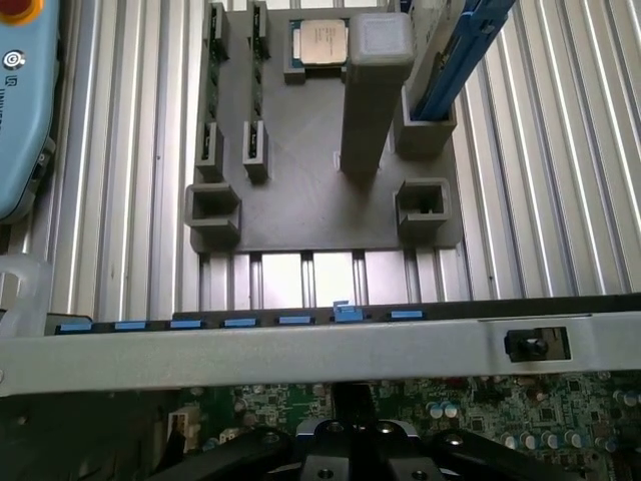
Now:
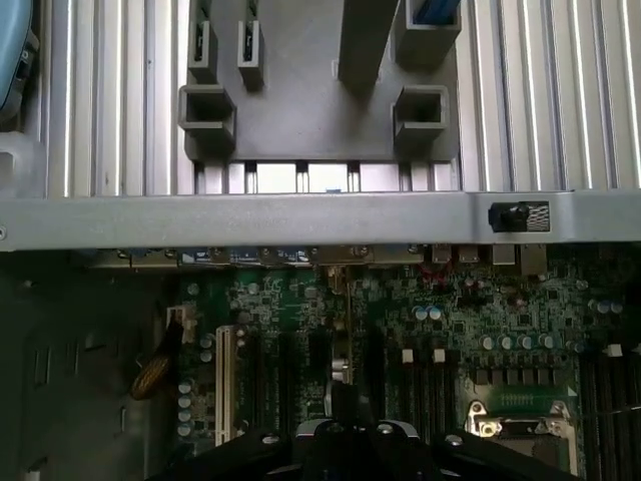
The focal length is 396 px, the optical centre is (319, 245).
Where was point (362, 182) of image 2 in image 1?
[367, 271]
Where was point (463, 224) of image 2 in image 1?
[479, 356]
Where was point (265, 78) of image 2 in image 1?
[269, 171]
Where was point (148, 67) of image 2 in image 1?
[157, 163]
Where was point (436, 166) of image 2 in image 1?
[441, 252]
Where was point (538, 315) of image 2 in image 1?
[561, 408]
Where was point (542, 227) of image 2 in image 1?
[562, 355]
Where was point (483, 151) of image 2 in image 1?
[487, 236]
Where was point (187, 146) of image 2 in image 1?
[193, 240]
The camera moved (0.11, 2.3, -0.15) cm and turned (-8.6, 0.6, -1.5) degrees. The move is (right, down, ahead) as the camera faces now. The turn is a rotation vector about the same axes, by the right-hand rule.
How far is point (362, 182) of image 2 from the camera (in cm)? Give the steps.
Match in image 1: (367, 271)
Lens distortion: small
Corrected for the turn = (367, 271) rotated by (8.6, -0.6, 1.5) degrees = (363, 213)
Shift in y = 213 - 182 = 31 px
Pixels from centre = 213 - 245 = -32 px
Depth = (focal length × move down - pixels from centre × move ahead) / shift = (396 × 2.3 - (-32) × (-0.15)) / 31 = (910.8 - 4.8) / 31 = 906 / 31 = 29.2 cm
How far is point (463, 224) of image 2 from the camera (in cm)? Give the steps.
Match in image 1: (479, 356)
Lens distortion: small
Corrected for the turn = (479, 356) rotated by (8.6, -0.6, 1.5) degrees = (467, 298)
Shift in y = 298 - 224 = 74 px
Pixels from centre = 298 - 245 = 53 px
Depth = (focal length × move down - pixels from centre × move ahead) / shift = (396 × 2.3 - 53 × (-0.15)) / 74 = (910.8 - (-7.95)) / 74 = 918.75 / 74 = 12.4 cm
